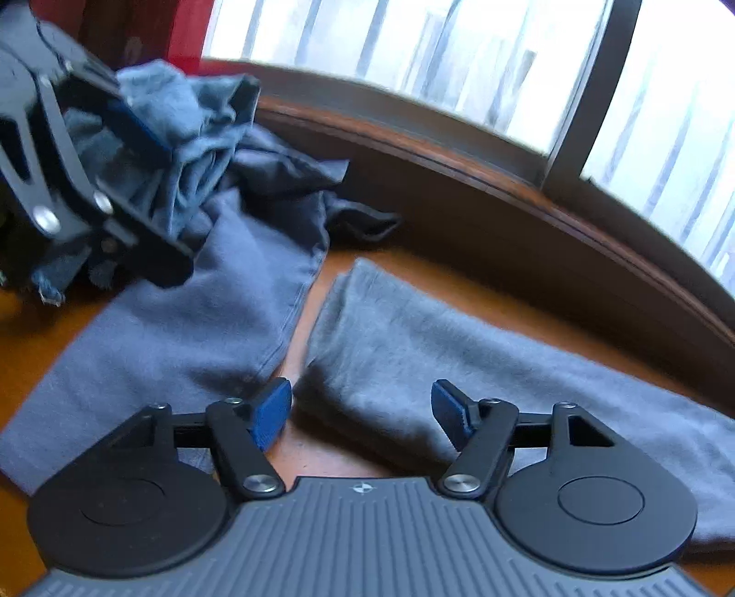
Prompt: Tell which is farther away: point x=606, y=340 or point x=562, y=429.
Response: Point x=606, y=340

Prompt: Tell which is farther away: point x=528, y=508 or point x=199, y=435.
Response: Point x=199, y=435

Prompt: Tell which is farther away: point x=339, y=580 or point x=577, y=415.
Response: Point x=577, y=415

Prompt: Please report the distance between the lens and point x=551, y=531. A rough figure will do.
Response: 4 cm

Prompt: Any idea how far point x=528, y=508 is from point x=339, y=580? A rough figure will do.
Response: 3 cm

